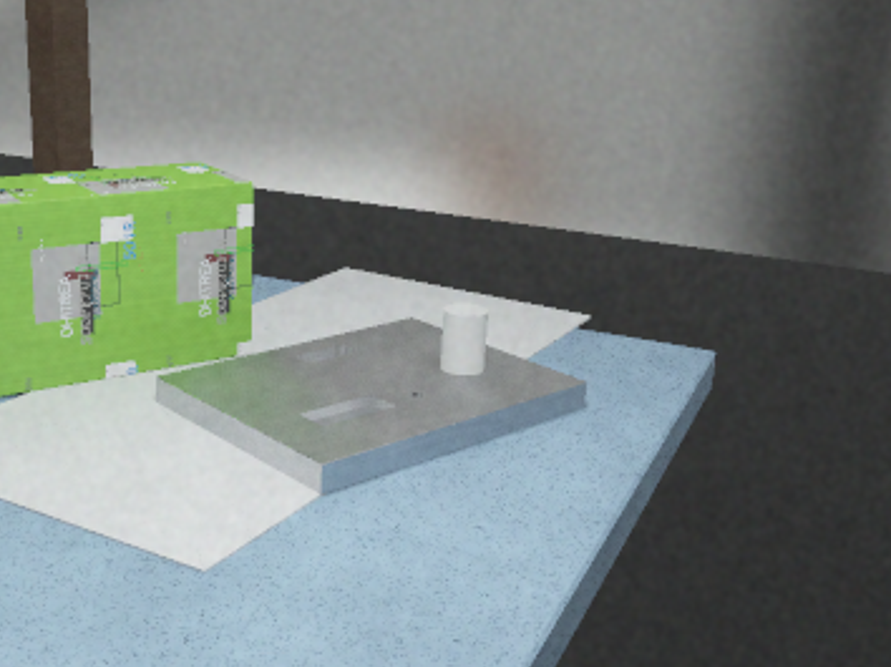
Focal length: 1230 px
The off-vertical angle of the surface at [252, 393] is 90 deg.
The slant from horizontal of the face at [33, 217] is 90 deg.
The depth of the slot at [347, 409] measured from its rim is 0.2 inches.
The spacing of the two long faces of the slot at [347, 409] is 0.8 inches.
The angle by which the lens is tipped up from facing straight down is 72 deg.
